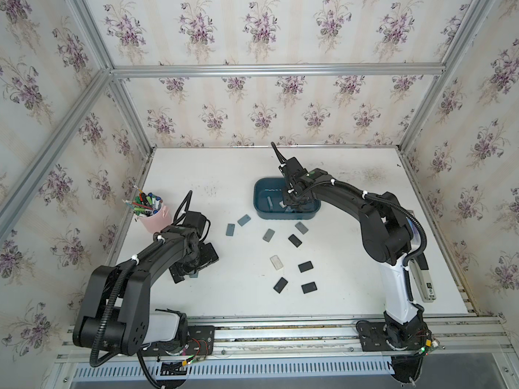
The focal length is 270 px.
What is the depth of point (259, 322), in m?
0.774
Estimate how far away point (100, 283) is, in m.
0.434
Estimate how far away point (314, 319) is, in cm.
79.9
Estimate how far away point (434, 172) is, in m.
1.065
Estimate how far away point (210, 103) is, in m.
1.095
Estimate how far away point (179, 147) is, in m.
1.240
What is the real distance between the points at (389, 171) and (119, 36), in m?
1.120
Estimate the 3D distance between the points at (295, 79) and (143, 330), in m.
0.910
